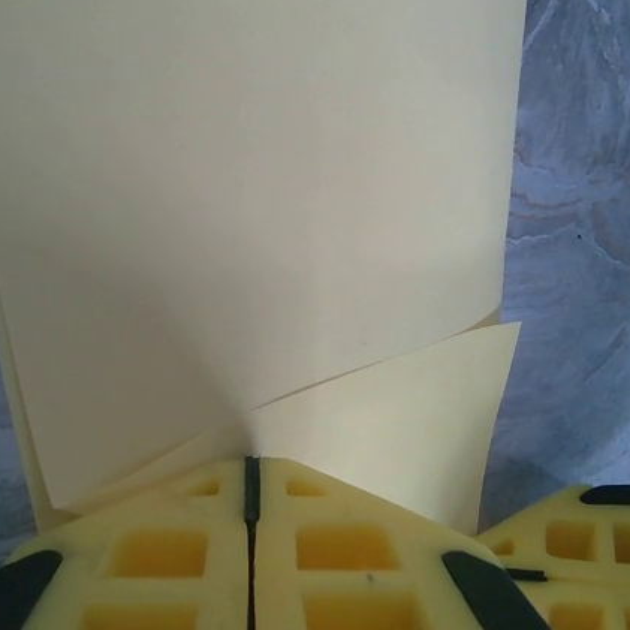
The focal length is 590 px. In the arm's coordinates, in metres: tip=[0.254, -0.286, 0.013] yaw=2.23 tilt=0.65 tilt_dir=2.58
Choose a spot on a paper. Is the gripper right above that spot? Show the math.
Paper: pixel (232, 139)
Going straight down, the gripper lands at: (242, 486)
Gap right in the picture ≈ -0.003 m
Gap up in the picture ≈ 0.054 m
Picture right, in the arm's axes = (cos(yaw), sin(yaw)) = (cos(2.23), sin(2.23)) = (-0.612, 0.790)
Picture up, in the arm's axes = (-sin(yaw), cos(yaw)) = (-0.790, -0.612)
Move = gap right × picture right + gap up × picture up = -0.003 × (-0.612, 0.790) + 0.054 × (-0.790, -0.612) = (-0.041, -0.035) m
Goal = tip + move = (0.254, -0.286) + (-0.041, -0.035) = (0.213, -0.321) m
Length of the move = √((-0.041)² + (-0.035)²) = 0.054 m
Lined up (within 0.02 m)? 0.054 ≥ 0.02, so no
